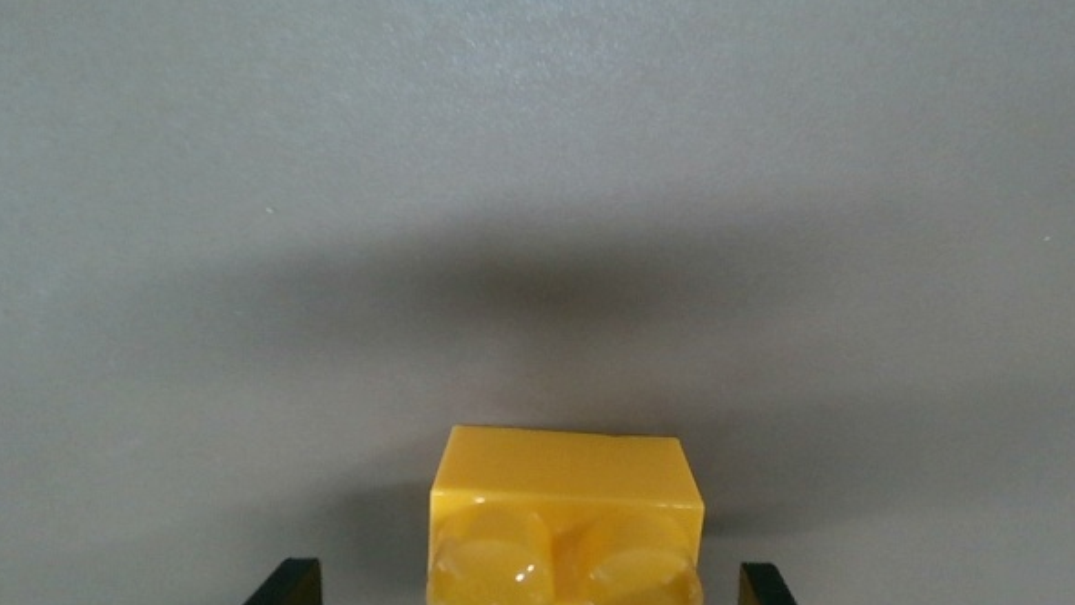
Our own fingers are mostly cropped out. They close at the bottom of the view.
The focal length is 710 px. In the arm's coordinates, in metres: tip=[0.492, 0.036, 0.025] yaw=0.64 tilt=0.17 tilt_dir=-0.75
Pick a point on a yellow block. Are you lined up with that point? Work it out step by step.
Yellow block: at (563, 536)
Spot straight below the gripper: (533, 577)
Gap right in the picture ≈ 0.008 m
Gap up in the picture ≈ 0.010 m
Picture right, in the arm's axes = (cos(yaw), sin(yaw)) = (cos(0.64), sin(0.64)) = (0.802, 0.597)
Picture up, in the arm's axes = (-sin(yaw), cos(yaw)) = (-0.597, 0.802)
Move = gap right × picture right + gap up × picture up = 0.008 × (0.802, 0.597) + 0.010 × (-0.597, 0.802) = (0.000, 0.013) m
Target = tip + move = (0.492, 0.036) + (0.000, 0.013) = (0.492, 0.049) m
Length of the move = √(0.000² + 0.013²) = 0.013 m
Lined up (within 0.02 m)? 0.013 < 0.02, so yes
